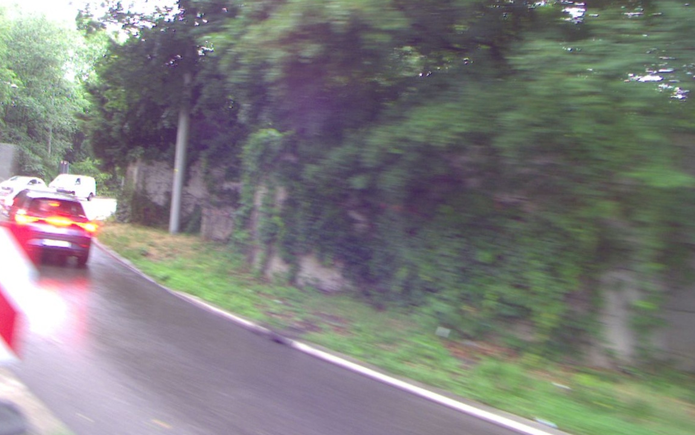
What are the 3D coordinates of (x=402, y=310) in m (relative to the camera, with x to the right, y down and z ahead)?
(0.84, 1.41, 9.56)

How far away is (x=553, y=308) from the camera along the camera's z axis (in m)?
7.75

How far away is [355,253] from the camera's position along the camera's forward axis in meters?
11.8

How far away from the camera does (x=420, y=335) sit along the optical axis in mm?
8639

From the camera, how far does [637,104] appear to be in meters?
5.61

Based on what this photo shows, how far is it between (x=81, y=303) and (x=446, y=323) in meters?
5.44

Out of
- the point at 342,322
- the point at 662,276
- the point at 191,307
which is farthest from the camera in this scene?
the point at 191,307

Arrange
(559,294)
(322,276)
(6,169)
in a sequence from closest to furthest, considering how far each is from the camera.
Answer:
(559,294) < (322,276) < (6,169)

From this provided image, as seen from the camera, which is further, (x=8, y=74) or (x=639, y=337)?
(x=8, y=74)

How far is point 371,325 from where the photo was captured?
29.1 feet

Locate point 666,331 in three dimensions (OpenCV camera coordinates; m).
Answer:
(4.21, 1.46, 8.43)

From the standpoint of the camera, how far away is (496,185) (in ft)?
28.4

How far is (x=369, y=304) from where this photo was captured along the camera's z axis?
406 inches

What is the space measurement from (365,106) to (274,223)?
420 cm

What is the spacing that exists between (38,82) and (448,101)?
64343 mm

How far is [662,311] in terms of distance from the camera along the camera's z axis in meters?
8.12

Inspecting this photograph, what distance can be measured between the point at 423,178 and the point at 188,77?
14149mm

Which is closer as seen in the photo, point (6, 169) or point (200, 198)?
point (200, 198)

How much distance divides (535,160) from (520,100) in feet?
2.93

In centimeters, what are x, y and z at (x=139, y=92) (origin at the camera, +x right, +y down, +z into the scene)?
(-683, -396, 1902)

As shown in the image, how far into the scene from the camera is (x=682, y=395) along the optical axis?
7154 millimetres

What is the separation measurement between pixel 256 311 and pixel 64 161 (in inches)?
2883

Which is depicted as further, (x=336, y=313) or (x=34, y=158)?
(x=34, y=158)
